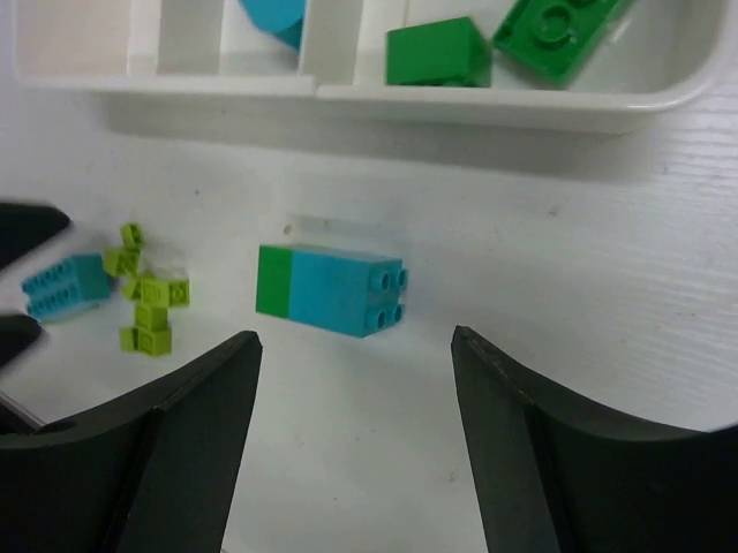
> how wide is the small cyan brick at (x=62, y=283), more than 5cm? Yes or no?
No.
